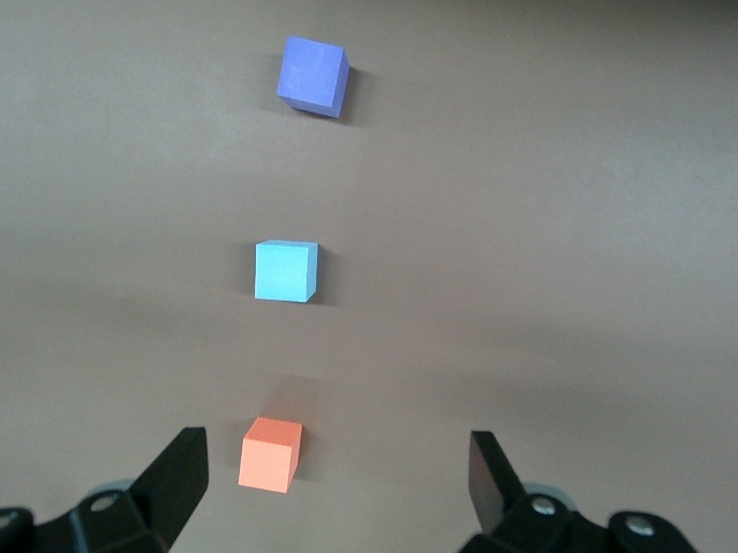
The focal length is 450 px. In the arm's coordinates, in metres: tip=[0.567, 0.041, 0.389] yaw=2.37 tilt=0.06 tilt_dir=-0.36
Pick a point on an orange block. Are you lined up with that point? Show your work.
Orange block: pixel (270, 452)
Where the gripper would land: (378, 282)
Offset right in the image ≈ -0.129 m
Offset up in the image ≈ -0.198 m
Image right, in the arm's axes = (cos(yaw), sin(yaw)) = (cos(2.37), sin(2.37)) = (-0.717, 0.697)
Image up, in the arm's axes = (-sin(yaw), cos(yaw)) = (-0.697, -0.717)
Move = offset right × image right + offset up × image up = -0.129 × (-0.717, 0.697) + (-0.198) × (-0.697, -0.717) = (0.230, 0.052) m
Goal = tip + move = (0.567, 0.041) + (0.230, 0.052) = (0.797, 0.093) m
Length of the move = √(0.230² + 0.052²) = 0.236 m
Lined up (within 0.02 m)? 0.236 ≥ 0.02, so no
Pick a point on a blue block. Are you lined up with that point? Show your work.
Blue block: pixel (285, 264)
Where the gripper would land: (378, 282)
Offset right in the image ≈ -0.098 m
Offset up in the image ≈ 0.030 m
Image right, in the arm's axes = (cos(yaw), sin(yaw)) = (cos(2.37), sin(2.37)) = (-0.717, 0.697)
Image up, in the arm's axes = (-sin(yaw), cos(yaw)) = (-0.697, -0.717)
Move = offset right × image right + offset up × image up = -0.098 × (-0.717, 0.697) + 0.030 × (-0.697, -0.717) = (0.049, -0.090) m
Goal = tip + move = (0.567, 0.041) + (0.049, -0.090) = (0.616, -0.049) m
Length of the move = √(0.049² + (-0.090)²) = 0.102 m
Lined up (within 0.02 m)? 0.102 ≥ 0.02, so no
